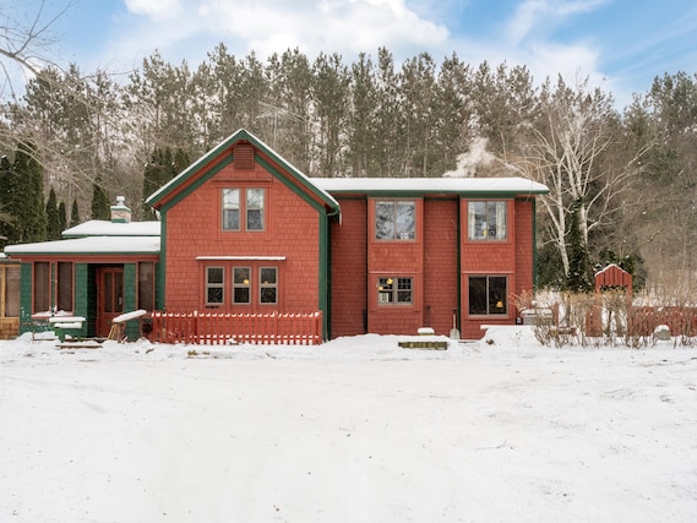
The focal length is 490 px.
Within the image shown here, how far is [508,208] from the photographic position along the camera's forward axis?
60.8ft

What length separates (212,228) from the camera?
54.7ft

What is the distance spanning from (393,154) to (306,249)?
69.4ft

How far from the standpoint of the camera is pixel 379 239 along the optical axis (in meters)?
18.5

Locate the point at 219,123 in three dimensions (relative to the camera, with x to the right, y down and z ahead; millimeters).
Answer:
(-9520, -10235, 36009)

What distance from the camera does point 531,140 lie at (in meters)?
32.3

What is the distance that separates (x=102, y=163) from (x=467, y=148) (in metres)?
31.8

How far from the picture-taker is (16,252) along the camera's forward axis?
1615 centimetres

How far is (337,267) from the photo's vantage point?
18776 millimetres

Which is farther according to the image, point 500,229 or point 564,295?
point 500,229

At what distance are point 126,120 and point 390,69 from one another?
3303 centimetres

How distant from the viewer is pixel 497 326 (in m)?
16.6

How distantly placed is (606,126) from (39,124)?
105ft

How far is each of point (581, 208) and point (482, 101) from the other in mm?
14551

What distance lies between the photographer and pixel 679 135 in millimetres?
40031

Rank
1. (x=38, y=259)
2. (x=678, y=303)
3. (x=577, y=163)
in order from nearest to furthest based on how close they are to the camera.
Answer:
1. (x=678, y=303)
2. (x=38, y=259)
3. (x=577, y=163)

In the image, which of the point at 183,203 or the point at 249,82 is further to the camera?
the point at 249,82

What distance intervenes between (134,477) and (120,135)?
425 cm

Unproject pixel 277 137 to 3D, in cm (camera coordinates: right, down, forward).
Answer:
(-507, -881, 3478)

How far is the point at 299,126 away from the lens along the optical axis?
35573 millimetres

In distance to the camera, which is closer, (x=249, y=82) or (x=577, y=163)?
(x=577, y=163)

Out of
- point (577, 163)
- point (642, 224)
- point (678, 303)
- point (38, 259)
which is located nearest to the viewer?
point (678, 303)

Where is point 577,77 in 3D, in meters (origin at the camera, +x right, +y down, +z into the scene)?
(13.04, -10.47, 28.29)
